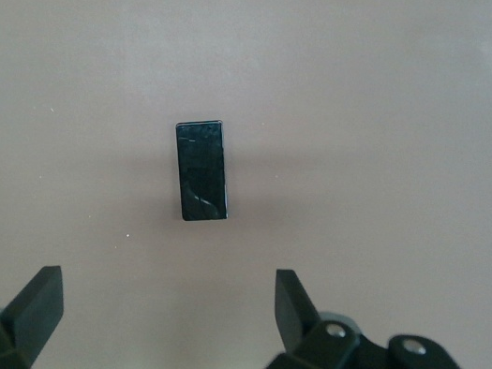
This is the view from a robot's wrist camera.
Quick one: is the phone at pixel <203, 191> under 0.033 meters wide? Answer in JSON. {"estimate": false}
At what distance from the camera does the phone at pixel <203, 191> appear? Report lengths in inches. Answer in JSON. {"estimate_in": 22.4}
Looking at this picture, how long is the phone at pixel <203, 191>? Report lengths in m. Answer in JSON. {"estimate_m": 0.155}
